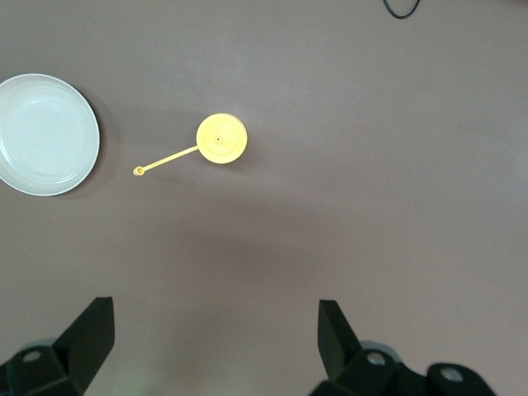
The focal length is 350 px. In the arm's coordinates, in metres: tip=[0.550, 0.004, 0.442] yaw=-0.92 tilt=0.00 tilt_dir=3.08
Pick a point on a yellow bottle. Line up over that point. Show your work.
Yellow bottle: at (221, 138)
Where the gripper would land: (233, 185)
Error right in the image: about -0.011 m
Error up in the image: about 0.080 m
Image right, in the arm's axes = (cos(yaw), sin(yaw)) = (cos(-0.92), sin(-0.92)) = (0.606, -0.796)
Image up, in the arm's axes = (-sin(yaw), cos(yaw)) = (0.796, 0.606)
Move = error right * image right + error up * image up = -0.011 * (0.606, -0.796) + 0.080 * (0.796, 0.606) = (0.057, 0.057) m
Goal = tip + move = (0.550, 0.004) + (0.057, 0.057) = (0.607, 0.061) m
Distance to move = sqrt(0.057^2 + 0.057^2) = 0.081 m
Lined up already (within 0.02 m)? 0.081 >= 0.02, so no
